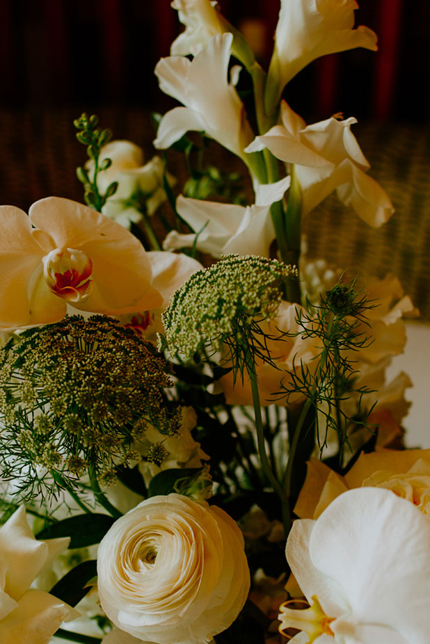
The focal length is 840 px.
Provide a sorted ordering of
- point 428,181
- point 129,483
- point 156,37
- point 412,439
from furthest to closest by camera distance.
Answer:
point 156,37, point 428,181, point 412,439, point 129,483

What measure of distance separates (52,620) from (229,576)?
8 cm

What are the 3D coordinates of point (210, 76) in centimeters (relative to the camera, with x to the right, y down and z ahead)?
(0, -14, 48)

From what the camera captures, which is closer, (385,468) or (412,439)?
(385,468)

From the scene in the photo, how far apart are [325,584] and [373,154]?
4.51 feet

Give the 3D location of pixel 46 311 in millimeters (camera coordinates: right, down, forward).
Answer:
(-82, -5, 410)

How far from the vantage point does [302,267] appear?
59 centimetres

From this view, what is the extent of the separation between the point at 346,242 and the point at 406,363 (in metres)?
0.63

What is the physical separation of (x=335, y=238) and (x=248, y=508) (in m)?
1.15

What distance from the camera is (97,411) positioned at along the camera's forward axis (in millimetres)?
356

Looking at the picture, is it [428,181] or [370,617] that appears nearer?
[370,617]

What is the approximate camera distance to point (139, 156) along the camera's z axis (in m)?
0.64

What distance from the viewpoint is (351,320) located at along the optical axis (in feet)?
1.71

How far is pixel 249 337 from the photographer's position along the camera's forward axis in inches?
14.7

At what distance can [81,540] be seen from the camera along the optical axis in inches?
17.2

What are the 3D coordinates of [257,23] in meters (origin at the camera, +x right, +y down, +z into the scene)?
(0.09, -0.63, 1.84)

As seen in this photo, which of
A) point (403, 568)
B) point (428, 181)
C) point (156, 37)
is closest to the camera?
point (403, 568)

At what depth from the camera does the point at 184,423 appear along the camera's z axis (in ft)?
1.40

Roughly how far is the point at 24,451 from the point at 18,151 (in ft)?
4.53

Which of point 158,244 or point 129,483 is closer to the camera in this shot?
point 129,483

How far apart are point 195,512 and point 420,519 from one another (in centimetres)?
12

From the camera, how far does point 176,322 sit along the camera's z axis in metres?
0.36

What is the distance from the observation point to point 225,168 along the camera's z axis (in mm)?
1647
